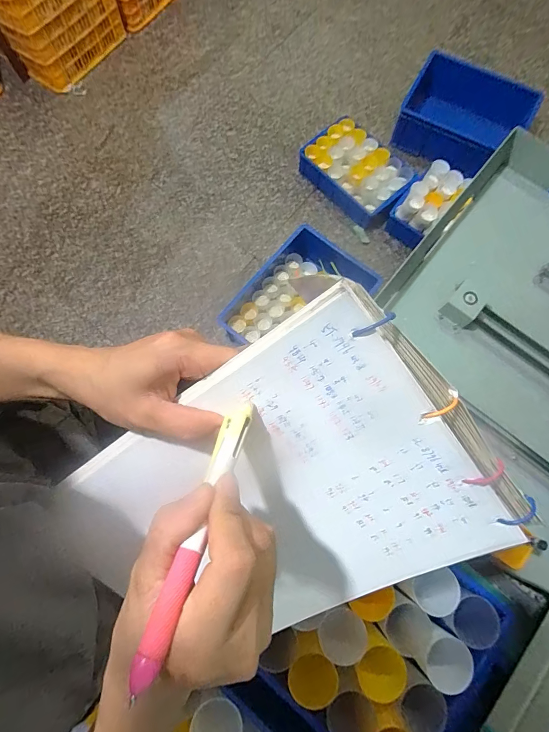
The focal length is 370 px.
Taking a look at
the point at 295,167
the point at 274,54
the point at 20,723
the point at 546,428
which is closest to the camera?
the point at 20,723

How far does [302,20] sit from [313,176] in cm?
83.9

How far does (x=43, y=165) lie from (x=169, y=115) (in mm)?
551

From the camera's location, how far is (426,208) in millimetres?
1280

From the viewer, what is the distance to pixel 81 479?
267 mm

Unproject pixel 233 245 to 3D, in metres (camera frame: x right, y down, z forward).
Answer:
(-0.156, -0.454, 1.383)

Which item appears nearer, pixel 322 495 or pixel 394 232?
pixel 322 495

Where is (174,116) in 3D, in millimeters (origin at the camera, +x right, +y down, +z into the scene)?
(-415, -1034, 1525)

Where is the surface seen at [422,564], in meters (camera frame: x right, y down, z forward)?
(0.107, 0.145, 0.267)

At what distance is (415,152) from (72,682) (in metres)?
1.551

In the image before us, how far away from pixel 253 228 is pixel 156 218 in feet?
1.222

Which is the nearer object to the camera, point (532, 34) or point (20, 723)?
point (20, 723)

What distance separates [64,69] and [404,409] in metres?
2.019

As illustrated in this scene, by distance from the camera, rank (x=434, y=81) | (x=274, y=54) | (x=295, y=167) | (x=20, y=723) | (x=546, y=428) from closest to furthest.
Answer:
(x=20, y=723), (x=546, y=428), (x=434, y=81), (x=295, y=167), (x=274, y=54)

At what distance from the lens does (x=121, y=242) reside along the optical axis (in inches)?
55.10

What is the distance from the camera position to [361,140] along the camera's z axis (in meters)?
1.362

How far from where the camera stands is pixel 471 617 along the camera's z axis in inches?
20.56

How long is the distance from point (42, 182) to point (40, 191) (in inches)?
1.79

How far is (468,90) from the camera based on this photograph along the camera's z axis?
1.297 metres

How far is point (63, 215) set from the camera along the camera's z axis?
1.403 metres

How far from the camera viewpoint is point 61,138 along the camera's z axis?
149.4 cm

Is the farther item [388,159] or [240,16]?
[240,16]

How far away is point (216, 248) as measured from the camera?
1.400 meters
